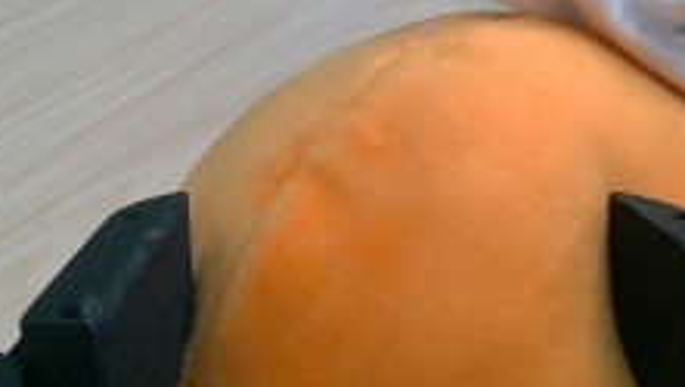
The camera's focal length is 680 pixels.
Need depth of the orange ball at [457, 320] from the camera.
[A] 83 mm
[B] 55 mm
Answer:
[A] 83 mm
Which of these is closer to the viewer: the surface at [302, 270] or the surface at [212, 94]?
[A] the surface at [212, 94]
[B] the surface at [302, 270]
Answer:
[B] the surface at [302, 270]
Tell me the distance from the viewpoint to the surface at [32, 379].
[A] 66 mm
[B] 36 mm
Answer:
[A] 66 mm
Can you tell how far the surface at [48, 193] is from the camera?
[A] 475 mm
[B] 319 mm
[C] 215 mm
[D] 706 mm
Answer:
[C] 215 mm
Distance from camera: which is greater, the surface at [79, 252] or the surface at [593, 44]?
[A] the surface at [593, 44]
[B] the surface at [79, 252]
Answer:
[A] the surface at [593, 44]
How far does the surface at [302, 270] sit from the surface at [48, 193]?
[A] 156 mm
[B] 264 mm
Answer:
[A] 156 mm
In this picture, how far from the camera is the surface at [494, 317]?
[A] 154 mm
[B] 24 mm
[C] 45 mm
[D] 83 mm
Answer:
[D] 83 mm
